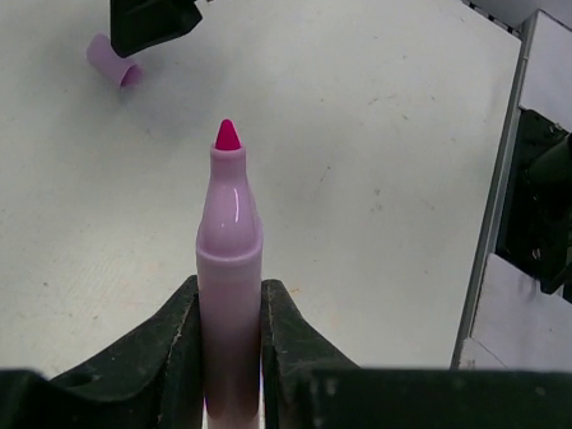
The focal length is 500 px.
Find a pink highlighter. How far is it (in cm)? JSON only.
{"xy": [231, 236], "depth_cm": 10.4}
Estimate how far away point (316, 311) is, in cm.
37.7
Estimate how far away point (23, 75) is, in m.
0.376
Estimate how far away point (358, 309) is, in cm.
38.9
